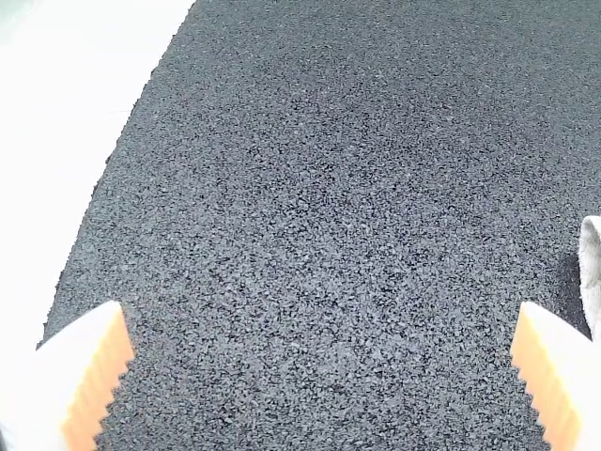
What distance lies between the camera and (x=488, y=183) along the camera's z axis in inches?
9.35

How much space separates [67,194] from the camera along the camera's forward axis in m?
0.24

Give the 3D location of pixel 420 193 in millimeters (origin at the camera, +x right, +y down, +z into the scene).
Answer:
(42, -19, 234)

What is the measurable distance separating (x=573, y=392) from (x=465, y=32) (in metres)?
0.29

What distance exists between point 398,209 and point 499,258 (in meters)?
0.05

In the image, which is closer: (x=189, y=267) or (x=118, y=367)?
(x=118, y=367)

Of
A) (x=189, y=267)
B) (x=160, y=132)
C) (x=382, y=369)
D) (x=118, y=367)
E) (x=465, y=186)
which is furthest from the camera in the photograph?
(x=160, y=132)

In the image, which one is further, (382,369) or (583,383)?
(382,369)

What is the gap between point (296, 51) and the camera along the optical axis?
29.7cm

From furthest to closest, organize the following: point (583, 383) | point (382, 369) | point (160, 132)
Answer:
point (160, 132) > point (382, 369) > point (583, 383)

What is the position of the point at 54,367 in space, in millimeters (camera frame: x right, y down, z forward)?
(-55, 27, 87)

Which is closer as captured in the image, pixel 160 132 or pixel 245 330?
pixel 245 330

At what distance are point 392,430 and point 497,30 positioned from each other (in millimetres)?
272

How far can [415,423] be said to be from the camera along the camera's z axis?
17.6 centimetres

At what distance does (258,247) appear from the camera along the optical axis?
219 millimetres

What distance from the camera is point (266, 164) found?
0.24 m

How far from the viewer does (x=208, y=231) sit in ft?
0.73

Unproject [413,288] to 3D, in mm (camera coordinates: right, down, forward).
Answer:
(35, 22, 207)

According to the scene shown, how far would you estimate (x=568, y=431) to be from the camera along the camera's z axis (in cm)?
7.6

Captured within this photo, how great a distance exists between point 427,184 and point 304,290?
0.08 metres

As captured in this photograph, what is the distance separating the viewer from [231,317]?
201 millimetres

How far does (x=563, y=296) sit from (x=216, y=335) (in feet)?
0.48

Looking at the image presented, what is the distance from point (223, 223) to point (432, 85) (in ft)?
0.47
